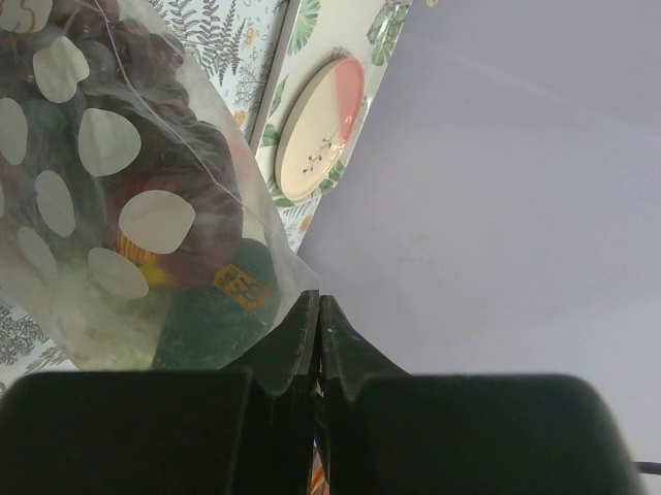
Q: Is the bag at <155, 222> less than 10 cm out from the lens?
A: No.
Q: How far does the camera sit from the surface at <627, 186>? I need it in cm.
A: 61.7
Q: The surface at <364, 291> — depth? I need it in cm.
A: 80.6
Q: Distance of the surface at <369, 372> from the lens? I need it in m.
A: 0.077
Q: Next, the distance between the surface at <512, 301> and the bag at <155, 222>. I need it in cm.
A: 68.7
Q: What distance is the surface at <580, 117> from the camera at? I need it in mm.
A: 626
